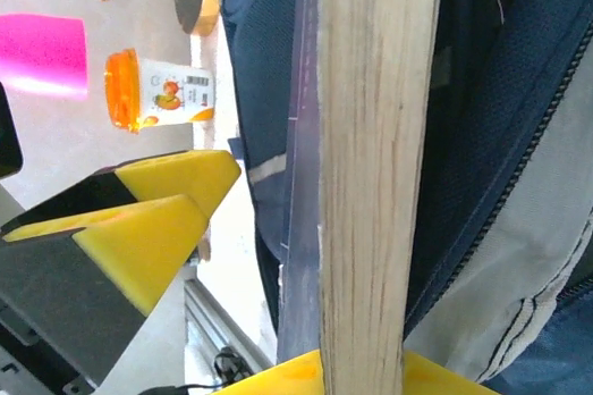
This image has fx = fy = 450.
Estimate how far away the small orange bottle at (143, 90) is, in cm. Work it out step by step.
Real span ≈ 12.1 cm
Endpoints: (106, 90), (213, 90)
Span in the image = 213 − 106 = 107 px
Distance from the camera = focal length × real span / span in the image = 450 × 12.1 / 107 = 50.9 cm
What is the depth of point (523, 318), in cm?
11.6
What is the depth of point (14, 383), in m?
0.16
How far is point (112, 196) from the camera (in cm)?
23.4
